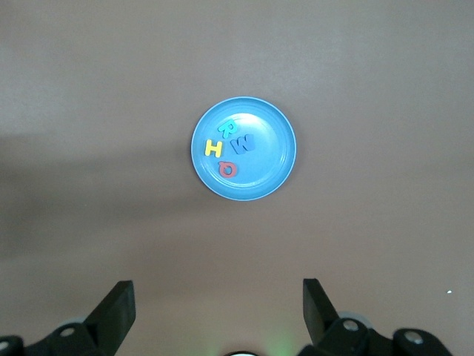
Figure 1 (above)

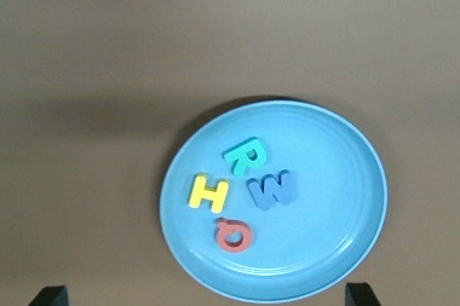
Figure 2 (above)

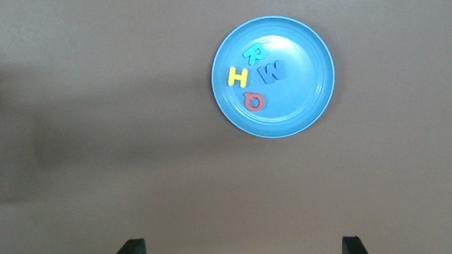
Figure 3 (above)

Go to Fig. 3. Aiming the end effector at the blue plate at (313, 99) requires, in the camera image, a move up.
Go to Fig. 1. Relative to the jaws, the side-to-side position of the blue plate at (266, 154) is 6.8 cm to the right.
